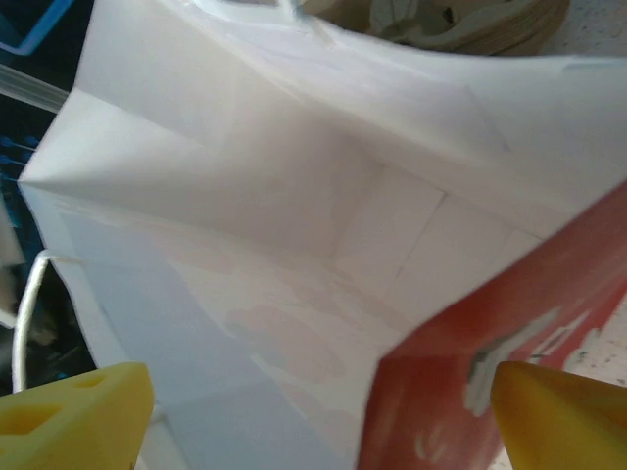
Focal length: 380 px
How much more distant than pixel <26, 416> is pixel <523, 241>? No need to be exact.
approx. 216 millimeters

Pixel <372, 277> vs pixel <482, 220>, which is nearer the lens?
pixel <482, 220>

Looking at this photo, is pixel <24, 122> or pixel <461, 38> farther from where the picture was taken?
pixel <24, 122>

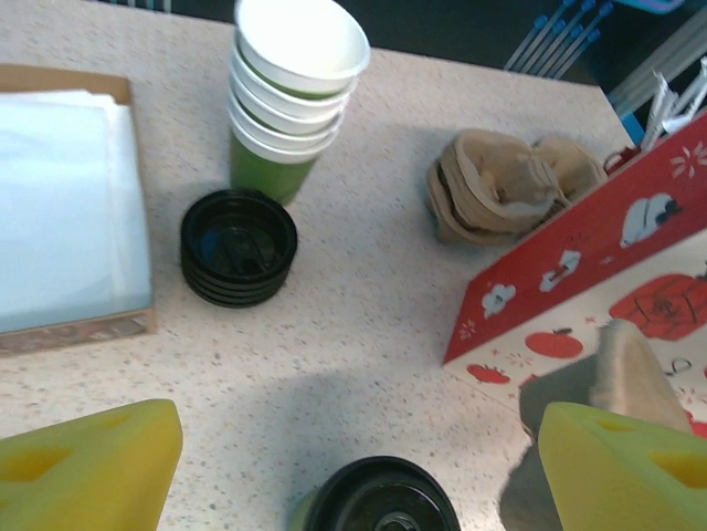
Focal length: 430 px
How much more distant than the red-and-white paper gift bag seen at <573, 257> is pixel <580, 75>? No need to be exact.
approx. 431 millimeters

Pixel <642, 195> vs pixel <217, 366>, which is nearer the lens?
pixel <642, 195>

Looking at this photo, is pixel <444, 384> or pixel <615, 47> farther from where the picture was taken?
pixel <615, 47>

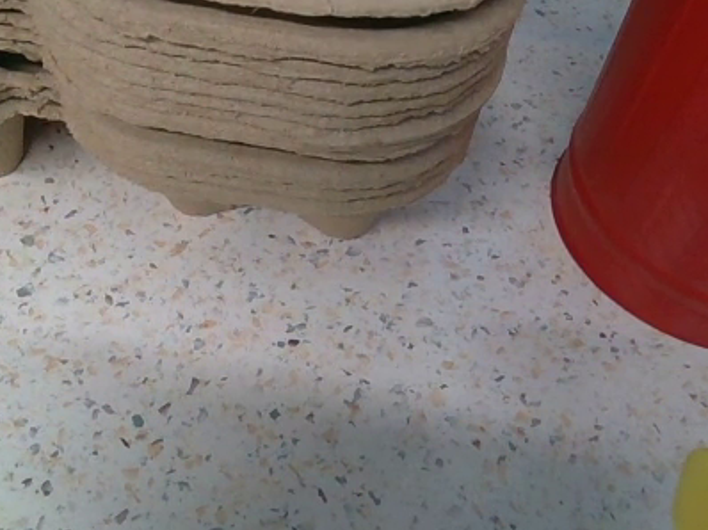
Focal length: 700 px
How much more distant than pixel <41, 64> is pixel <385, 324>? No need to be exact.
approx. 32 millimeters

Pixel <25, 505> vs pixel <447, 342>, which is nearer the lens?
pixel <25, 505>

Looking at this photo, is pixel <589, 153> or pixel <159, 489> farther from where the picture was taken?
pixel <589, 153>

